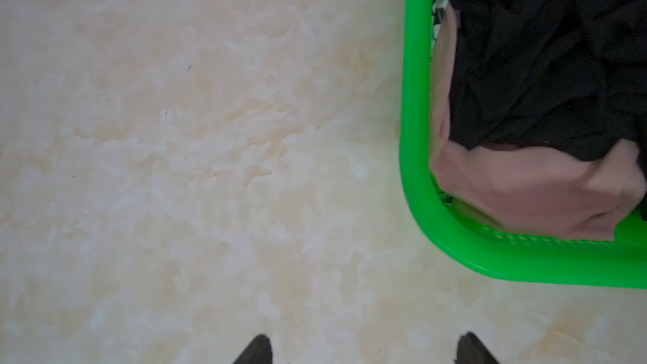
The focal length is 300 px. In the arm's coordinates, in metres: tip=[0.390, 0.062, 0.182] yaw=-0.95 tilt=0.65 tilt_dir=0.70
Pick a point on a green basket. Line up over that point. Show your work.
Green basket: pixel (414, 95)
Where the gripper would land: (370, 279)
Error right in the image ≈ 0.029 m
Error up in the image ≈ 0.109 m
Image right, in the arm's axes = (cos(yaw), sin(yaw)) = (cos(-0.95), sin(-0.95)) = (0.582, -0.813)
Image up, in the arm's axes = (-sin(yaw), cos(yaw)) = (0.813, 0.582)
Move = error right × image right + error up × image up = 0.029 × (0.582, -0.813) + 0.109 × (0.813, 0.582) = (0.105, 0.040) m
Goal = tip + move = (0.390, 0.062) + (0.105, 0.040) = (0.495, 0.102) m
Length of the move = √(0.105² + 0.040²) = 0.112 m
Already lined up (within 0.02 m)? 0.112 ≥ 0.02, so no
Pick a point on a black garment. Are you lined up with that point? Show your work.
Black garment: pixel (610, 25)
Where the gripper would land: (370, 279)
Error right in the image ≈ 0.135 m
Error up in the image ≈ 0.139 m
Image right, in the arm's axes = (cos(yaw), sin(yaw)) = (cos(-0.95), sin(-0.95)) = (0.582, -0.813)
Image up, in the arm's axes = (-sin(yaw), cos(yaw)) = (0.813, 0.582)
Move = error right × image right + error up × image up = 0.135 × (0.582, -0.813) + 0.139 × (0.813, 0.582) = (0.192, -0.029) m
Goal = tip + move = (0.390, 0.062) + (0.192, -0.029) = (0.582, 0.033) m
Length of the move = √(0.192² + (-0.029)²) = 0.194 m
Lined up (within 0.02 m)? 0.194 ≥ 0.02, so no
